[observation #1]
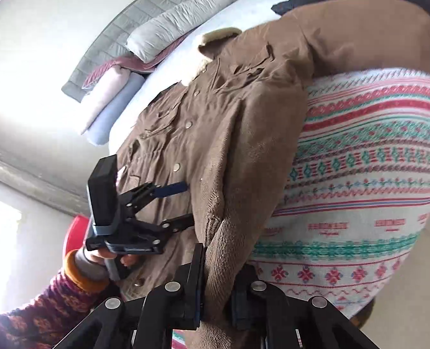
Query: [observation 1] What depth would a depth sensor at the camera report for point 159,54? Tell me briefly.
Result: 1.28 m.
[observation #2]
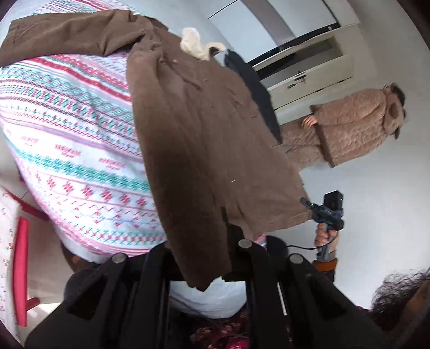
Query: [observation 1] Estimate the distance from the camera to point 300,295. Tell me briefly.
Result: 0.14 m or so.
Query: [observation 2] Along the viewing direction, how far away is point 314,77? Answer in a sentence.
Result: Point 314,77 sits about 2.15 m away.
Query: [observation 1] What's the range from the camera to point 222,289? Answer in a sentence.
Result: It's about 0.08 m away.
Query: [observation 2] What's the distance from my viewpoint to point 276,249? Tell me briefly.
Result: Roughly 0.48 m from the viewpoint.
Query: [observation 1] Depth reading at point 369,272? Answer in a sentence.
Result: Its depth is about 0.11 m.
